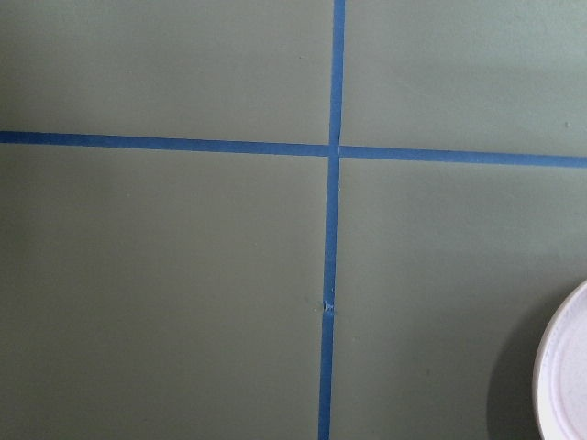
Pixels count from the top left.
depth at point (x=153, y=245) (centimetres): 36.0
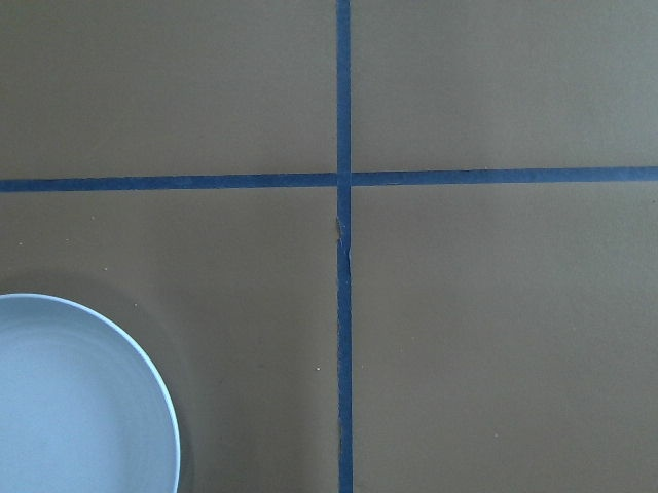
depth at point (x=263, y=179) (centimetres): 35.9
